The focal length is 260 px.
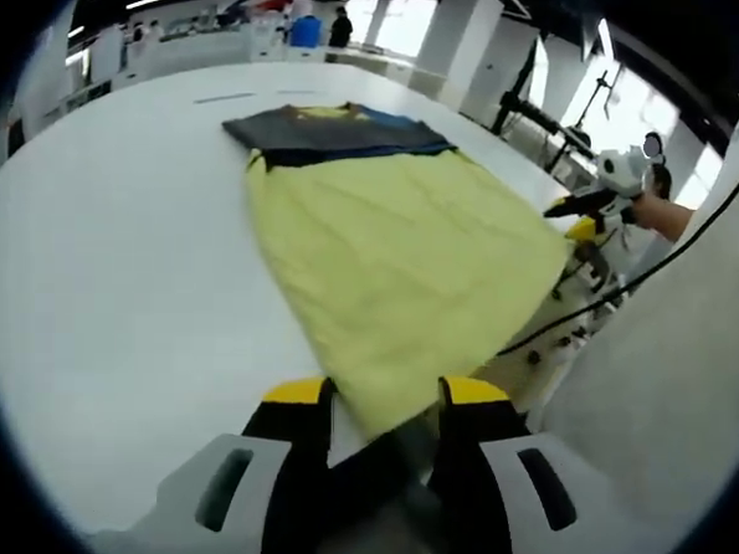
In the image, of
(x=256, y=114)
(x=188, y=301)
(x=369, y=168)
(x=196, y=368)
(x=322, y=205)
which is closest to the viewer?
(x=196, y=368)

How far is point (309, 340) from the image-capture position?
0.470ft

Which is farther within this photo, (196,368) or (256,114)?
(256,114)

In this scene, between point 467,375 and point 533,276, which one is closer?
point 467,375

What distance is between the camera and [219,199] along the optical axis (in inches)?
7.73

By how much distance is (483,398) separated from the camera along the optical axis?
88mm

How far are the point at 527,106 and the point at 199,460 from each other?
93.4 centimetres

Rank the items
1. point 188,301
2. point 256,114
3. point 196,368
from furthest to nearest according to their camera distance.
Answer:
point 256,114 > point 188,301 > point 196,368

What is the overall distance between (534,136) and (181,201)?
2.308m

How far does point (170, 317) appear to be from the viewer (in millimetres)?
128

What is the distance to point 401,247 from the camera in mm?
204

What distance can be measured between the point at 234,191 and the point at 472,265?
0.220m

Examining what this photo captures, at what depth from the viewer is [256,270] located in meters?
0.164

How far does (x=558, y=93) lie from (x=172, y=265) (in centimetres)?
481.7

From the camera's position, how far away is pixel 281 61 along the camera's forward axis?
166.1 cm

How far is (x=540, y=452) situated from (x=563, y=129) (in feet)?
2.812

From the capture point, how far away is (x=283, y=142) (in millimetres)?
262

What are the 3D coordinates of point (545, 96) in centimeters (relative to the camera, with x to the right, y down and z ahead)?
(276.1, -285.8, 273.4)

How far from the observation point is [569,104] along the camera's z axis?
2552 millimetres

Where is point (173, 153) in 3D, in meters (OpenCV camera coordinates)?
(-0.245, -0.148, 0.232)

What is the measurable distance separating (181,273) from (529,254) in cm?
32.2

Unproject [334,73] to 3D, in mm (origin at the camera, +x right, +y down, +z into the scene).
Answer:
(-127, -680, 692)

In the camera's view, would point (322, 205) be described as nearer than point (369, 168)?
Yes
